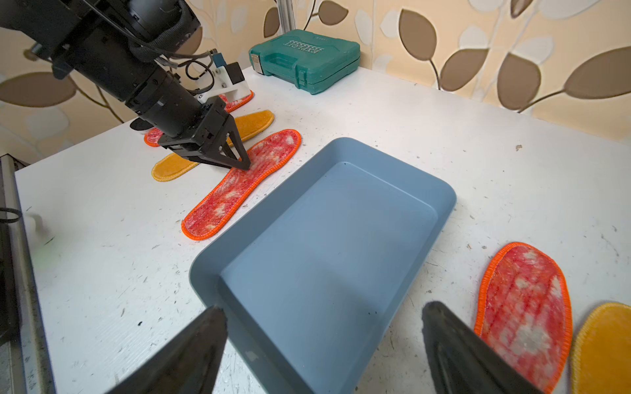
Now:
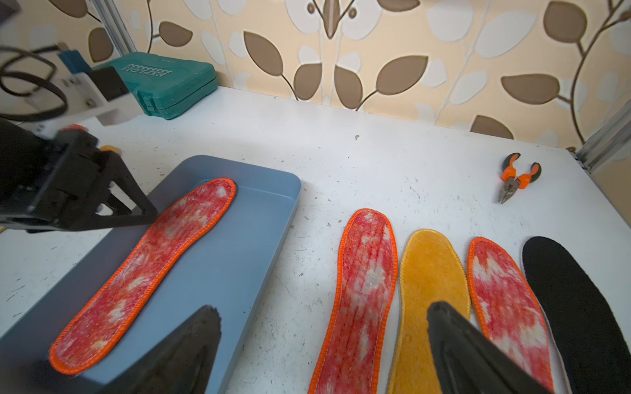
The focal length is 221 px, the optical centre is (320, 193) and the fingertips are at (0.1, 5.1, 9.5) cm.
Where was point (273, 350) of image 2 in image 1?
[391, 360]
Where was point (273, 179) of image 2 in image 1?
[417, 180]
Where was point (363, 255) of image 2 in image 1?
[517, 303]
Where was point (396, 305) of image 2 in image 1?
[562, 390]
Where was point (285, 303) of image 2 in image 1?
[408, 315]
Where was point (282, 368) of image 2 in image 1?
[398, 384]
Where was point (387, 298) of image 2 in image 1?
[551, 375]
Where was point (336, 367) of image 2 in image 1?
out of view
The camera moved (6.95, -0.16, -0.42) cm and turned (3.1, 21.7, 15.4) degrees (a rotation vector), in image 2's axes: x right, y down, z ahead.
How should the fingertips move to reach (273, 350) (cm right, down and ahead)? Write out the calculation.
Match in image 1: (391, 360)
Lens distortion: small
Without the rotation = (391, 360) rotated by (-3.1, -21.7, -15.4) degrees = (348, 351)
Shift in x = 348 - 273 = 75 px
Pixels from centre = 348 - 320 = 28 px
Depth = (focal length × move right - pixels from centre × move ahead) / shift = (221 × 6.95 - 28 × (-0.42)) / 75 = (1535.95 - (-11.76)) / 75 = 1547.71 / 75 = 20.6 cm
Right of the camera ≈ -4.4 cm
Down from the camera ≈ 13.7 cm
Offset = (right, down, depth) - fingertips = (-4.4, 13.7, 20.6) - (0.1, 5.1, 9.5) = (-4.5, 8.6, 11.1) cm
If I closed now, would that point be between the fingertips? no
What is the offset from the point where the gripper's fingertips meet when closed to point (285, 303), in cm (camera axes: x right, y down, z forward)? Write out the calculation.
Match in image 1: (408, 315)
Lens distortion: small
Without the rotation = (408, 315) rotated by (-3.1, -21.7, -15.4) degrees = (350, 303)
Shift in x = 350 - 285 = 65 px
Pixels from centre = 350 - 320 = 30 px
Depth = (focal length × move right - pixels from centre × move ahead) / shift = (221 × 6.95 - 30 × (-0.42)) / 65 = (1535.95 - (-12.6)) / 65 = 1548.55 / 65 = 23.8 cm
Right of the camera ≈ -3.8 cm
Down from the camera ≈ 11.2 cm
Offset = (right, down, depth) - fingertips = (-3.8, 11.2, 23.8) - (0.1, 5.1, 9.5) = (-3.9, 6.1, 14.3) cm
If I closed now, would that point be between the fingertips? no
